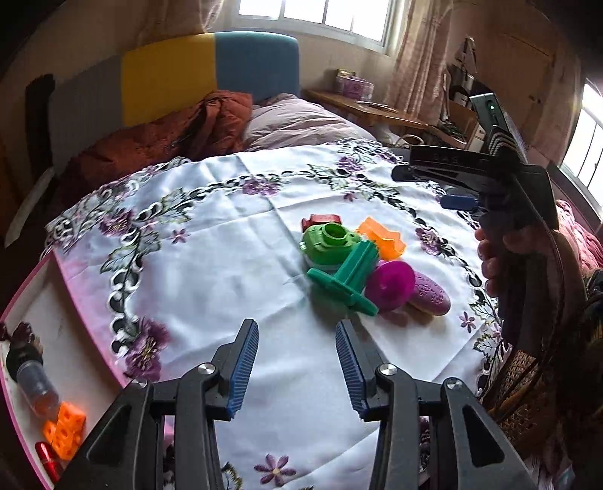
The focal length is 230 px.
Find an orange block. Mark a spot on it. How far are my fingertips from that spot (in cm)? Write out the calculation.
Where the fingertips would meet: at (295, 323), depth ≈ 13.1 cm
Orange block: at (390, 244), depth ≈ 26.4 cm
Ahead = object depth − fingertip depth = 26.4 − 13.1 = 13.3 cm
Right of the fingertips ≈ 11.4 cm
Down from the fingertips ≈ -5.8 cm
Total distance = √(ahead² + right² + down²) = √(13.3² + 11.4² + (-5.8)²) = 18.5 cm
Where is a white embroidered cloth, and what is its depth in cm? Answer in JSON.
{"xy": [202, 242], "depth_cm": 25.6}
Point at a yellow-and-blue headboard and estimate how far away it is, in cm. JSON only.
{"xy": [181, 84], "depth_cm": 58.4}
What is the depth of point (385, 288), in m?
0.213
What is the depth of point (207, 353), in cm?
17.5
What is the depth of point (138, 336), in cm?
17.7
